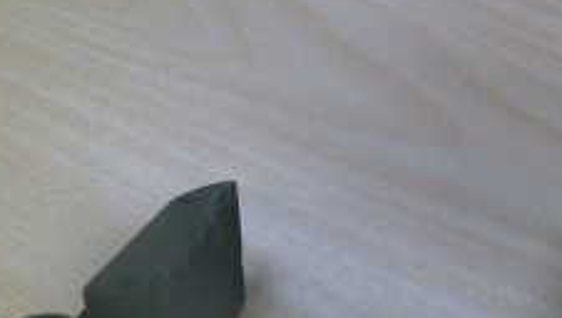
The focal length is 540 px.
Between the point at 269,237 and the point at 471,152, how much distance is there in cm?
4.8

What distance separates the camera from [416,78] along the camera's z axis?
13.0 cm

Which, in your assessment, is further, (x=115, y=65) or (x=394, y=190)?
(x=115, y=65)

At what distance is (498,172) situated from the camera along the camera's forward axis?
0.113 metres

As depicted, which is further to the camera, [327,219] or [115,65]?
[115,65]

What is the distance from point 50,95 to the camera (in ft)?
0.474

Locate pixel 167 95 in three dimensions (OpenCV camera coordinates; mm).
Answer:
(-27, -15, 139)

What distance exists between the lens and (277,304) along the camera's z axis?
0.106m

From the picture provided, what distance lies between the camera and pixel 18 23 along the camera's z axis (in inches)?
6.31

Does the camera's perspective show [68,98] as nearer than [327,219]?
No

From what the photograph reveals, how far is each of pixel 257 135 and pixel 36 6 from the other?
0.078 m

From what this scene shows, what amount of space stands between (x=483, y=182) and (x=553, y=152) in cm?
1.8

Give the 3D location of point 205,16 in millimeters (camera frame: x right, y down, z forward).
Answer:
(-19, -38, 152)

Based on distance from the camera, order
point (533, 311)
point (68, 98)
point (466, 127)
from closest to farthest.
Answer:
point (533, 311) < point (466, 127) < point (68, 98)

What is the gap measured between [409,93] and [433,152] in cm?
1.8

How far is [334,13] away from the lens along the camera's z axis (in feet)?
0.479

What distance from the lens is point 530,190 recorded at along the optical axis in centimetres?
11.0

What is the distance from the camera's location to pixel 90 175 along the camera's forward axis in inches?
5.12

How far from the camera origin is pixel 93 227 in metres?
0.123

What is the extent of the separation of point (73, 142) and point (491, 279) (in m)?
0.099

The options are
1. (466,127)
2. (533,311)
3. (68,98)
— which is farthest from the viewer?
(68,98)

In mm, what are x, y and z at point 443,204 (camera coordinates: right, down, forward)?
(35, 10, 111)

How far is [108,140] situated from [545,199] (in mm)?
100
